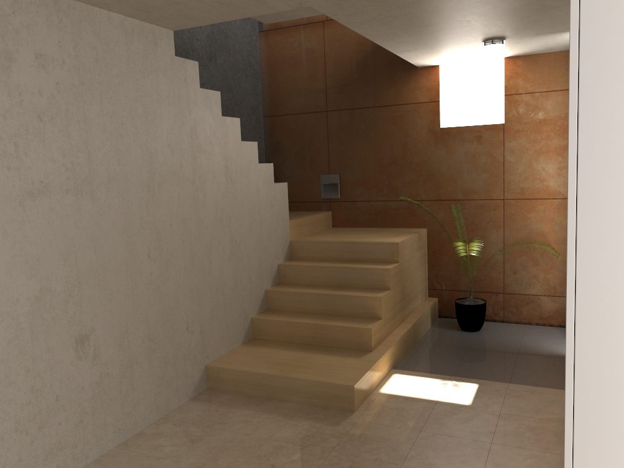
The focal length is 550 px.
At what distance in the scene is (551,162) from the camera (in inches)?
198

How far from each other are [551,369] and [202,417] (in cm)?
261

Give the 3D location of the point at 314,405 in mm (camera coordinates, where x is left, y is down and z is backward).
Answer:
(-17, 1137, -3647)

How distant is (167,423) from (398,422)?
1.44 m

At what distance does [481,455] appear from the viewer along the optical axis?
2944 millimetres

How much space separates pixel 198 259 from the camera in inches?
154

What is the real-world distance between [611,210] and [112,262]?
8.62 feet

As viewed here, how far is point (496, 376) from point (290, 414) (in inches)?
63.1

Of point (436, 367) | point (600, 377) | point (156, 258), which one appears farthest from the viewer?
point (436, 367)

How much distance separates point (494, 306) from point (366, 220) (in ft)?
5.12

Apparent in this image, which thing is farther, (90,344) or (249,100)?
(249,100)

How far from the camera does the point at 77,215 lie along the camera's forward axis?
9.67 ft

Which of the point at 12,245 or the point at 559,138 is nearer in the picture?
the point at 12,245

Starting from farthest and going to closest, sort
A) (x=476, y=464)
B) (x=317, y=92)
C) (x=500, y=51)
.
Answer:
(x=317, y=92) > (x=500, y=51) > (x=476, y=464)

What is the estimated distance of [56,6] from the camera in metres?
2.80

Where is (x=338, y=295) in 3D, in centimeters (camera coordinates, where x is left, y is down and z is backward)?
(-22, 50, -447)

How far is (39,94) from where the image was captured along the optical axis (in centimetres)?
272

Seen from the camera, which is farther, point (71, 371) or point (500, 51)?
point (500, 51)

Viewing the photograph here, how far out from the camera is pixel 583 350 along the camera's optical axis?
55.7 inches

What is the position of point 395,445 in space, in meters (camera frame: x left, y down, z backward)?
(-0.47, 1.19, -3.09)

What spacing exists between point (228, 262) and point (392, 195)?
2178 millimetres

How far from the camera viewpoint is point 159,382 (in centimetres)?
355

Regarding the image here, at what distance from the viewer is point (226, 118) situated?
420cm
